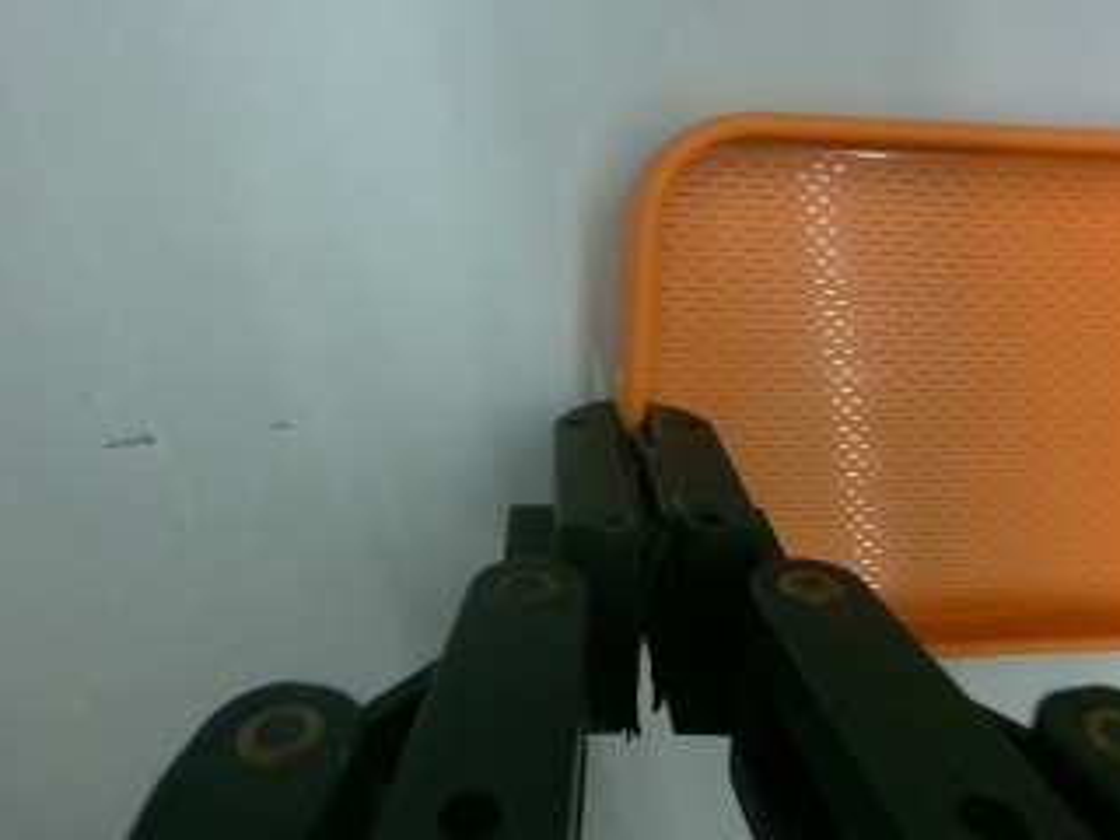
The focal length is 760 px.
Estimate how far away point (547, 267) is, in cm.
10.5
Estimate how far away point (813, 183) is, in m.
0.104
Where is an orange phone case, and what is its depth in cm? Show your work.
Location: (967, 316)
Edge pixels: (960, 127), (960, 649)
Apparent span = 649 − 127 = 522 px
Physical span ≈ 7.8 cm
Depth = focal length × physical span ÷ apparent span = 760 × 7.8 ÷ 522 = 11.4 cm
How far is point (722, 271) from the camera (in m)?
0.105
